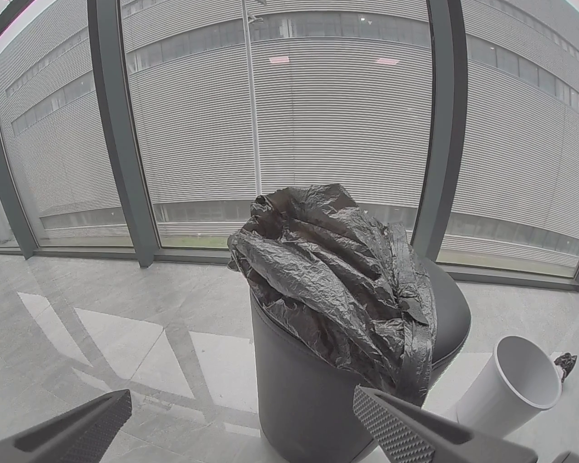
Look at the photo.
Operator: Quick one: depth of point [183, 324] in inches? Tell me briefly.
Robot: I'd estimate 31.5 inches.
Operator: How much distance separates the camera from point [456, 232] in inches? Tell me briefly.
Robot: I'd estimate 43.0 inches.
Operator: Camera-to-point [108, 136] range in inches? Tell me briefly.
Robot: Roughly 35.6 inches.
